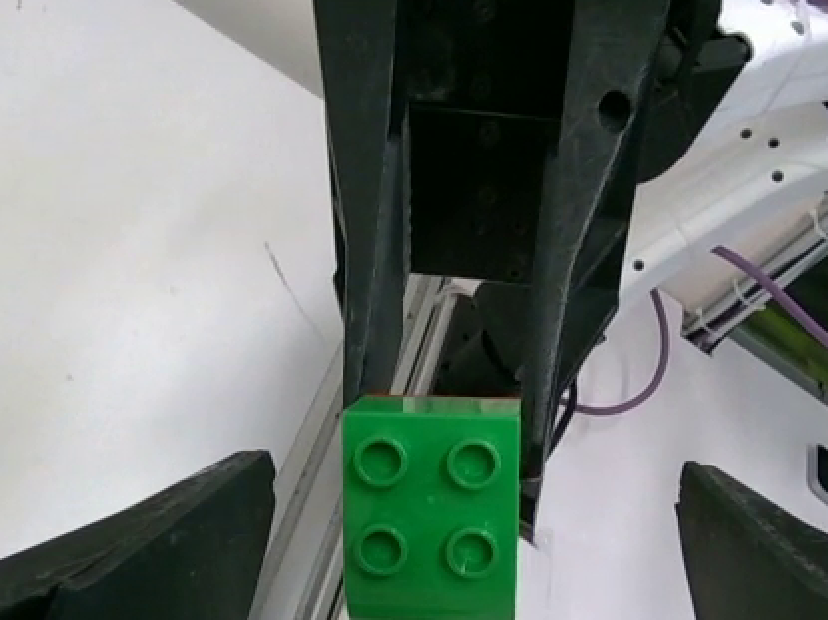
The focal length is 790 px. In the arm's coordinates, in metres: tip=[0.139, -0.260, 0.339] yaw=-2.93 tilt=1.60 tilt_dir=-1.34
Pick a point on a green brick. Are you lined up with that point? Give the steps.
Green brick: at (429, 461)
Going straight down, the gripper lands at: (470, 475)
Error right in the image ≈ -0.011 m
Error up in the image ≈ -0.005 m
Image right, in the arm's axes = (cos(yaw), sin(yaw)) = (cos(-2.93), sin(-2.93)) = (-0.978, -0.210)
Image up, in the arm's axes = (-sin(yaw), cos(yaw)) = (0.210, -0.978)
Move = error right × image right + error up × image up = -0.011 × (-0.978, -0.210) + (-0.005) × (0.210, -0.978) = (0.010, 0.007) m
Goal = tip + move = (0.139, -0.260) + (0.010, 0.007) = (0.149, -0.253) m
Length of the move = √(0.010² + 0.007²) = 0.012 m
Lined up (within 0.02 m)? 0.012 < 0.02, so yes
